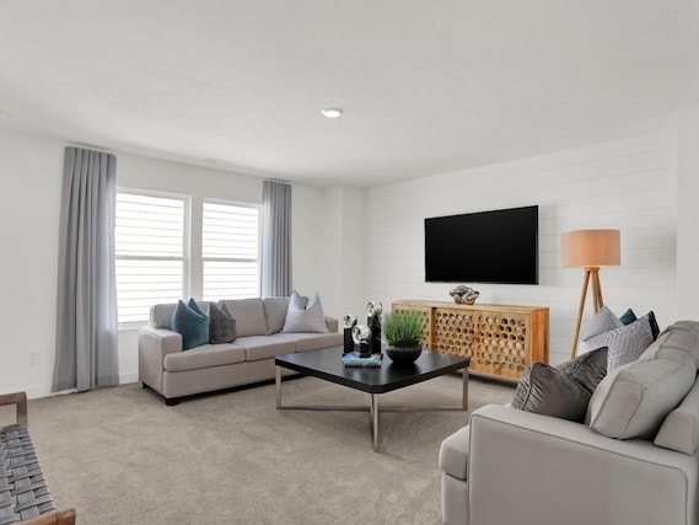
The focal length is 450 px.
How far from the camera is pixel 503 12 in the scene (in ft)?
7.00

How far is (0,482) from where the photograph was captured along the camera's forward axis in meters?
1.69

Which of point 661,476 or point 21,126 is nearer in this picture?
point 661,476

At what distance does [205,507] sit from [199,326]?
7.44ft

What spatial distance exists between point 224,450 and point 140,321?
2.47m

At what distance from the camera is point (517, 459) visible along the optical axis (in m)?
1.62

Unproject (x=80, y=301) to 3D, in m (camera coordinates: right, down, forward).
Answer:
(-2.56, 0.37, 4.25)

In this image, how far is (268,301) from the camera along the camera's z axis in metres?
5.27

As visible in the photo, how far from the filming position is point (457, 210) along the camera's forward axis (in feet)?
17.9

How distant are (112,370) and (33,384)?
647 millimetres

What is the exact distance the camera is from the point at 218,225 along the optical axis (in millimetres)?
5480

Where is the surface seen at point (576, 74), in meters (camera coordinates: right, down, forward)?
(1.41, -1.17, 2.81)

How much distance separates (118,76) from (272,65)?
3.32 feet

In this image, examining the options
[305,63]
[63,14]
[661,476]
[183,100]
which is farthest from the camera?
[183,100]

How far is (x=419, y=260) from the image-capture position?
5852 mm

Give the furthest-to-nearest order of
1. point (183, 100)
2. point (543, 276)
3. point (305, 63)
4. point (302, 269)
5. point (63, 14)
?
1. point (302, 269)
2. point (543, 276)
3. point (183, 100)
4. point (305, 63)
5. point (63, 14)

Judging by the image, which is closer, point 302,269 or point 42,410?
point 42,410

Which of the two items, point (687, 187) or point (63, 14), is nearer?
point (63, 14)

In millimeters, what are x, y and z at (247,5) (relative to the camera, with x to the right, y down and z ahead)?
(-469, -1180, 2063)

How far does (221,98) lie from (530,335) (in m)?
3.43

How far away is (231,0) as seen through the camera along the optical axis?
202 centimetres

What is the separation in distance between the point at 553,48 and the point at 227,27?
1.74 metres

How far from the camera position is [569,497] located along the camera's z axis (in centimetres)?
150
